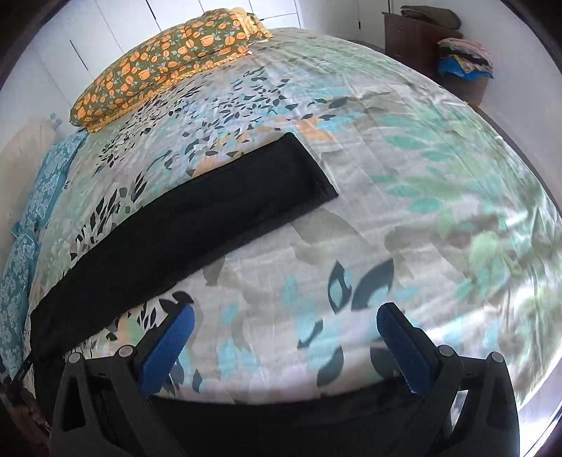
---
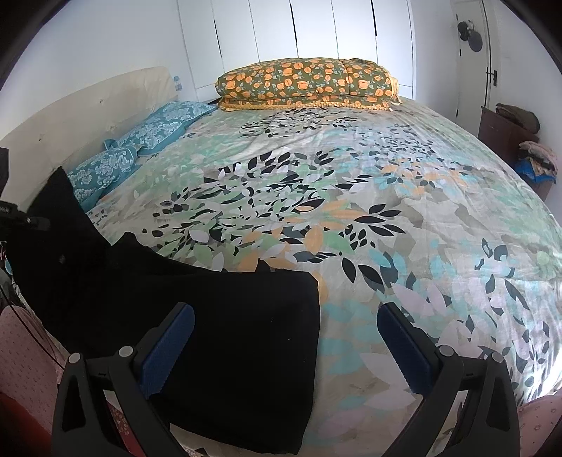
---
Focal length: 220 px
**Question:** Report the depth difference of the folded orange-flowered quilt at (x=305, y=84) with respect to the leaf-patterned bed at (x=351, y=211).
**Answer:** Roughly 19.1 in

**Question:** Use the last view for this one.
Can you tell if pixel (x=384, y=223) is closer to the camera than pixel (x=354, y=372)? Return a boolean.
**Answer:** False

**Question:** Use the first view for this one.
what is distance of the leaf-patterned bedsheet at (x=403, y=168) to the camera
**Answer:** Roughly 9.3 in

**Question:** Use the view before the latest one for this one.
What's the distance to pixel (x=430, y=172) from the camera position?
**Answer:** Roughly 8.8 in

